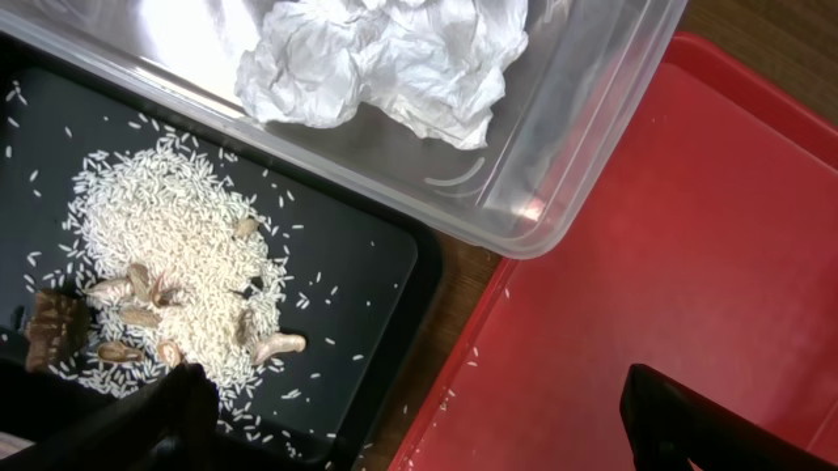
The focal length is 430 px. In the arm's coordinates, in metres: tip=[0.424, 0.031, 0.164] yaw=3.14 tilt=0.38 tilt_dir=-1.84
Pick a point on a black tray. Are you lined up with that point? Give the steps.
Black tray: pixel (354, 262)
Going straight down, the gripper lands at: (390, 266)
Gap right in the image ≈ -0.022 m
Gap up in the image ≈ 0.003 m
Image right, in the arm's axes = (cos(yaw), sin(yaw)) = (cos(3.14), sin(3.14)) = (-1.000, 0.002)
Image up, in the arm's axes = (-sin(yaw), cos(yaw)) = (-0.002, -1.000)
Move = gap right × image right + gap up × image up = -0.022 × (-1.000, 0.002) + 0.003 × (-0.002, -1.000) = (0.022, -0.003) m
New position = tip + move = (0.424, 0.031) + (0.022, -0.003) = (0.446, 0.028) m
Length of the move = √(0.022² + (-0.003)²) = 0.022 m
Lined up (within 0.02 m)? 0.022 ≥ 0.02, so no
